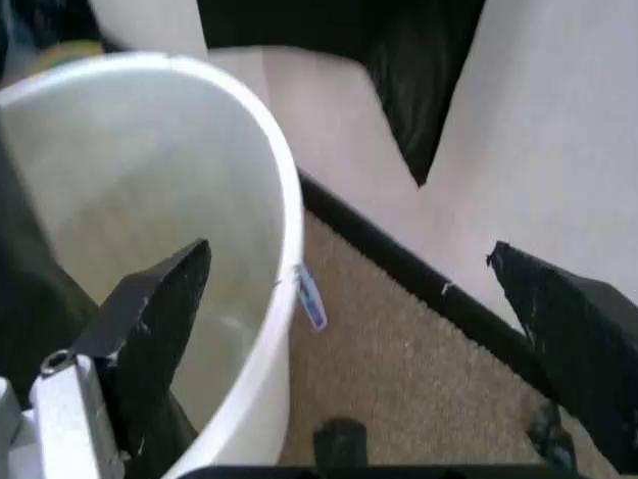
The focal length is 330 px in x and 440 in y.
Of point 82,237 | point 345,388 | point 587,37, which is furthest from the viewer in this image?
point 345,388

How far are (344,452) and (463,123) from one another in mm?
288

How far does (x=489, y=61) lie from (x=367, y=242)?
245 mm

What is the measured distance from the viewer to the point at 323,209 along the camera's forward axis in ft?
1.645

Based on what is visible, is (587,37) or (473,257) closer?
(587,37)

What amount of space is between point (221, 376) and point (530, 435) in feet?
1.174

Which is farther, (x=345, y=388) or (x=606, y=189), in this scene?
(x=345, y=388)

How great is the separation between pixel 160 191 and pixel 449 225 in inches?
11.75

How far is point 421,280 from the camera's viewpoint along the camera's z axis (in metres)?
0.439

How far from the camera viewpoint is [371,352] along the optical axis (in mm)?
427

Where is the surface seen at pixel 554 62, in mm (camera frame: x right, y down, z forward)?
(164, -92, 231)

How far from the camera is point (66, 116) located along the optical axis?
0.261 m

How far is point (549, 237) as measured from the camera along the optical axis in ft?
0.976

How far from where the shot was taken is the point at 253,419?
0.476 feet

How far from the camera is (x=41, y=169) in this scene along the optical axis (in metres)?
0.263

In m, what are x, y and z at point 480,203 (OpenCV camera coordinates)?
(0.158, -0.026, 0.327)

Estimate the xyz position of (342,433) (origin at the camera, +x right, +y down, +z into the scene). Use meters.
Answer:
(0.027, 0.168, 0.382)

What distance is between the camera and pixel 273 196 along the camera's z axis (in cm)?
23.3

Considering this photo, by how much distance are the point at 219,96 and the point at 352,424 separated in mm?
302

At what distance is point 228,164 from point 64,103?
130 millimetres

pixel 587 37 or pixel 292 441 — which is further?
pixel 292 441

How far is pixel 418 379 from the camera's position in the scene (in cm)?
40.8

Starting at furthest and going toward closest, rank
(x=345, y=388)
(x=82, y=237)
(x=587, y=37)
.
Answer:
(x=345, y=388), (x=82, y=237), (x=587, y=37)
